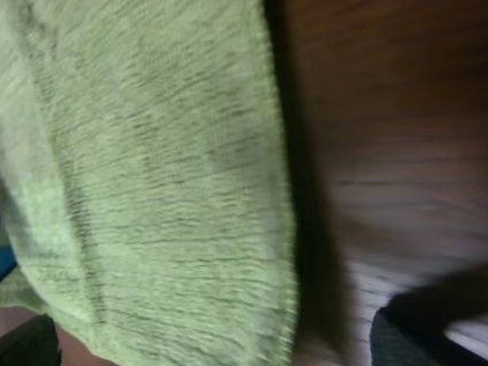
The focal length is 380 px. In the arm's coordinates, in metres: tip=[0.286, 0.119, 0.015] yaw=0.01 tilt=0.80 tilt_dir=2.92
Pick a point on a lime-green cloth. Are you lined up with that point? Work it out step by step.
Lime-green cloth: pixel (123, 82)
Going straight down, the gripper lands at: (273, 300)
Offset right in the picture ≈ -0.077 m
Offset up in the picture ≈ 0.066 m
Picture right, in the arm's axes = (cos(yaw), sin(yaw)) = (cos(0.01), sin(0.01)) = (1.000, 0.010)
Picture up, in the arm's axes = (-sin(yaw), cos(yaw)) = (-0.010, 1.000)
Move = offset right × picture right + offset up × picture up = -0.077 × (1.000, 0.010) + 0.066 × (-0.010, 1.000) = (-0.078, 0.065) m
Goal = tip + move = (0.286, 0.119) + (-0.078, 0.065) = (0.208, 0.184) m
Length of the move = √((-0.078)² + 0.065²) = 0.102 m
Lined up (within 0.02 m)? 0.102 ≥ 0.02, so no
